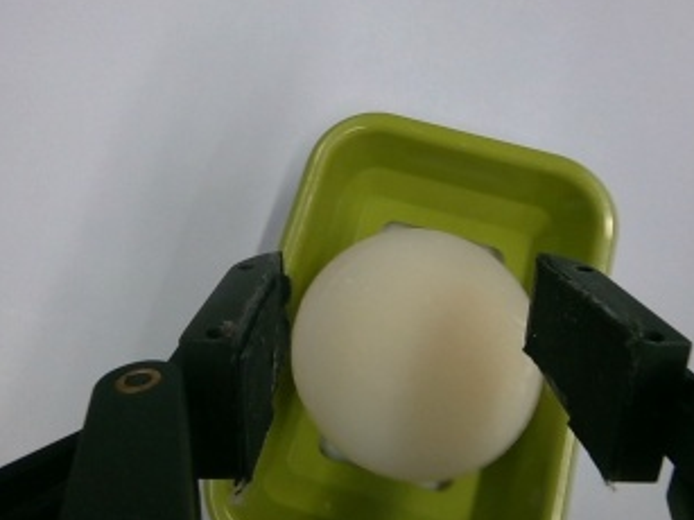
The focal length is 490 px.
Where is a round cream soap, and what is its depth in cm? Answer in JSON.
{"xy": [417, 376], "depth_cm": 11.8}
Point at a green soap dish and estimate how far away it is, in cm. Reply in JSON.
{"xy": [408, 172], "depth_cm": 16.3}
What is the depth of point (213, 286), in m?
0.17
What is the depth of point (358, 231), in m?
0.17
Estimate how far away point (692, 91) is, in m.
0.19
